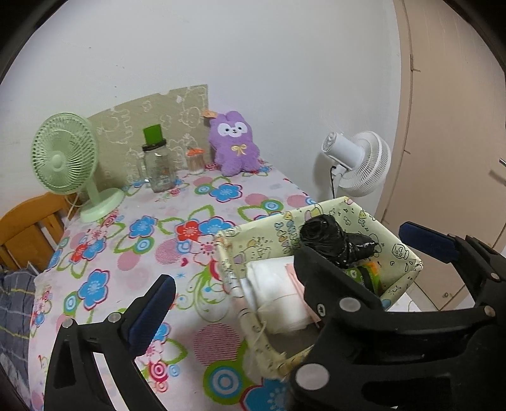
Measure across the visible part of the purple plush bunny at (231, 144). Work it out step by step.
Physical span ≈ 11.7 cm
Edges: (214, 149), (252, 138)
Span in pixels = √((252 − 214)² + (149 − 138)²) = 40 px
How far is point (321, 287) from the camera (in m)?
0.069
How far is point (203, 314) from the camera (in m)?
0.231
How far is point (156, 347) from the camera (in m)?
0.187
